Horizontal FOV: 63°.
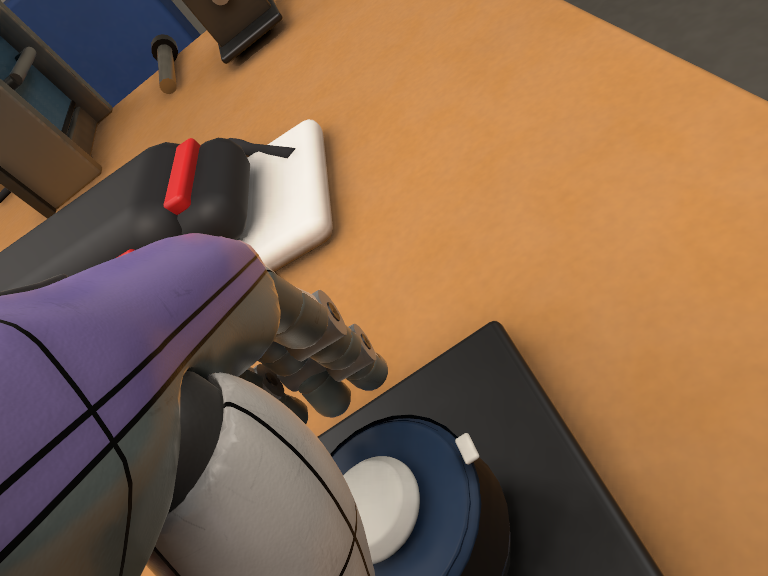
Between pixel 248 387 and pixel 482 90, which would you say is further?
pixel 482 90

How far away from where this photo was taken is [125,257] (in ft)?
0.36

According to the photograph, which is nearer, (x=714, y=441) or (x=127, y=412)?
(x=127, y=412)

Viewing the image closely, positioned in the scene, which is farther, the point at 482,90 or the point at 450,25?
the point at 450,25

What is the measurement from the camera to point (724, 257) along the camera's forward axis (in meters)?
0.26

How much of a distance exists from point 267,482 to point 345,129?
0.45 meters

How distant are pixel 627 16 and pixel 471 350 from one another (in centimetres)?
164.8

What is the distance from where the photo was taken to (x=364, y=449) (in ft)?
0.73

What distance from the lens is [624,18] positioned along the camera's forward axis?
1.63m

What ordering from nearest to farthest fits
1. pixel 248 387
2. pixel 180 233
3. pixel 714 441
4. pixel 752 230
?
pixel 248 387 < pixel 714 441 < pixel 752 230 < pixel 180 233

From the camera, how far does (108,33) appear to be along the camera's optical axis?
6.968 ft

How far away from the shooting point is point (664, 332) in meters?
0.25

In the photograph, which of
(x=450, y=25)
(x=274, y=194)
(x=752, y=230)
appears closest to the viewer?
(x=752, y=230)

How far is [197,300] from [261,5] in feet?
2.44

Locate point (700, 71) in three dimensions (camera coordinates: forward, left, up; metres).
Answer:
(0.332, -0.169, 0.116)

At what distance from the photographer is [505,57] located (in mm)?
444

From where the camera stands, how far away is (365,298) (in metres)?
0.37

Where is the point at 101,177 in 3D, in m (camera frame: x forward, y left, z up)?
(0.793, 0.361, 0.141)

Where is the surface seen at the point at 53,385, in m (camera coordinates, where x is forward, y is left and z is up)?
(0.066, 0.035, -0.010)

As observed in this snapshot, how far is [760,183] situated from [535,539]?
0.18m

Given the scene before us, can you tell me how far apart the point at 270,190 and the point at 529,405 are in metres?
0.29

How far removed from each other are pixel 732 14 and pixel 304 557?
1690 millimetres

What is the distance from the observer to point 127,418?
0.231ft
